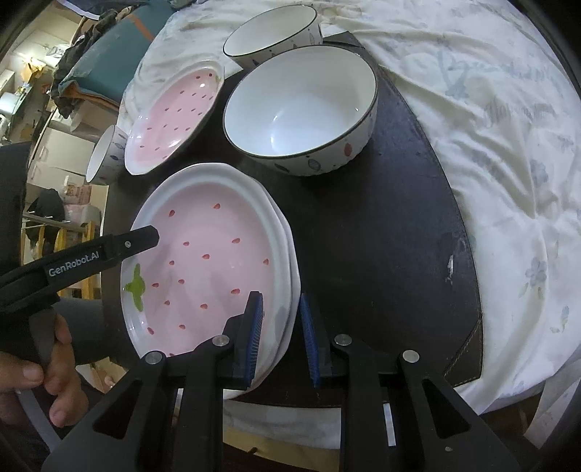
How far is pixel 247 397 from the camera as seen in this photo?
16.0 centimetres

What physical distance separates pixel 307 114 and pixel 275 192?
7.5cm

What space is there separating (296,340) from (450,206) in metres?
0.150

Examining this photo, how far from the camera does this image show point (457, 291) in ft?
0.372

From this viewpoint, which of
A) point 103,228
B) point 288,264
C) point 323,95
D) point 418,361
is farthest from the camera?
point 103,228

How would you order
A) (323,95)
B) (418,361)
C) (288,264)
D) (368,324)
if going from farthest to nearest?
(323,95) → (368,324) → (288,264) → (418,361)

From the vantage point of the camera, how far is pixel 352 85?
137mm

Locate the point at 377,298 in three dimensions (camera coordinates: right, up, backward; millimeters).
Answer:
(64, -38, -137)

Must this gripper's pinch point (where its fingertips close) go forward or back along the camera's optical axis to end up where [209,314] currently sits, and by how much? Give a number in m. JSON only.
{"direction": "forward", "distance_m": 0.022}

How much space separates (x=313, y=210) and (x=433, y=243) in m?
0.092

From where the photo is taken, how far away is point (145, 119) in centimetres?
28.2

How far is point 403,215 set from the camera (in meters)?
0.139

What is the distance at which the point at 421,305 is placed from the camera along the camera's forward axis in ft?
0.404

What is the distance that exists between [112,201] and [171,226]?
0.275 meters

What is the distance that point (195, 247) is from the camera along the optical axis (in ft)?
0.540

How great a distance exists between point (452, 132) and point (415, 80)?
65 mm

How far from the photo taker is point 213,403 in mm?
48

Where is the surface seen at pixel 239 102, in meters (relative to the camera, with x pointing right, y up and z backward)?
(-0.034, 0.112, -0.152)

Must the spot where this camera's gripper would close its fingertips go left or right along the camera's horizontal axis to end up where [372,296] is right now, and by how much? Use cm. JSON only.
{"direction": "right", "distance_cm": 6.0}

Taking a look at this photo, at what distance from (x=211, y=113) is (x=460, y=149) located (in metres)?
0.254

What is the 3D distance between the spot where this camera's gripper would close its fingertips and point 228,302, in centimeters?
4.1

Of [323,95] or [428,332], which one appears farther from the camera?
[323,95]

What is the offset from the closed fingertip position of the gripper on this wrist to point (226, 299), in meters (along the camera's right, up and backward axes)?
(-0.039, -0.003, -0.017)

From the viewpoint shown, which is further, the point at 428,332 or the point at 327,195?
the point at 327,195

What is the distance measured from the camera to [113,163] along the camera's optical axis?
27.1cm

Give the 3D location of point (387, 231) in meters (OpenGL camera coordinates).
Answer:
(0.073, 0.007, -0.142)

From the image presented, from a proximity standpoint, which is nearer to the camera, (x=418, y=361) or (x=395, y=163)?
(x=418, y=361)
